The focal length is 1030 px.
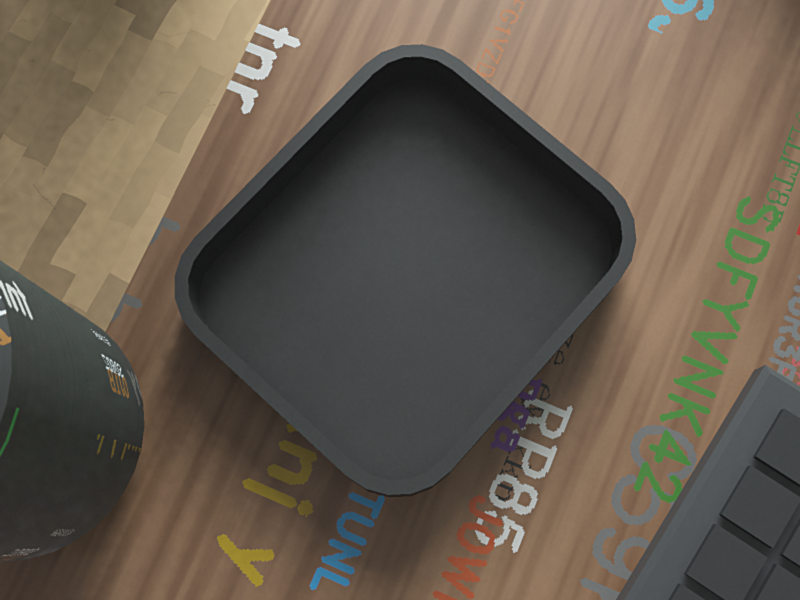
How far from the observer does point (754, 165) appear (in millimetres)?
321

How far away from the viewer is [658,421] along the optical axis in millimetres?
304

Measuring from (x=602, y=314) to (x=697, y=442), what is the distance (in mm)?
47

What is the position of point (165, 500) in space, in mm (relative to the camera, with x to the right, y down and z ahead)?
(-68, 58, 300)

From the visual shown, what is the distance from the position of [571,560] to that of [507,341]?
6.6cm

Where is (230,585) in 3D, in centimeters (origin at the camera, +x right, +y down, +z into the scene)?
(-4.9, 8.2, 29.4)

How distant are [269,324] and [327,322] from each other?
17 millimetres

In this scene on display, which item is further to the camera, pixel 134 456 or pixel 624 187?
pixel 624 187

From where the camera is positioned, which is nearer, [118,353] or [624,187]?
[118,353]

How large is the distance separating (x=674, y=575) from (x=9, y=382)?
18.1 centimetres

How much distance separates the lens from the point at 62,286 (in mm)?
315

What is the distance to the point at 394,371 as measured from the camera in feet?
1.00

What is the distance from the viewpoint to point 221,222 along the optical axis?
0.30 metres

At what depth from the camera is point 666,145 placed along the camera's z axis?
1.060 feet

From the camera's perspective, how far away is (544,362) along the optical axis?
28.8cm

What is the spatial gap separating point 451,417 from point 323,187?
0.08 m

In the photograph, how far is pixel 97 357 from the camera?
0.26 m

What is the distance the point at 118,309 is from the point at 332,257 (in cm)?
6.7

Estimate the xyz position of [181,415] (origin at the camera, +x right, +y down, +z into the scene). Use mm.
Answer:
(-65, 34, 305)

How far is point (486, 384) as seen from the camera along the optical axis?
30.3cm

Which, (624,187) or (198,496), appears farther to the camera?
(624,187)
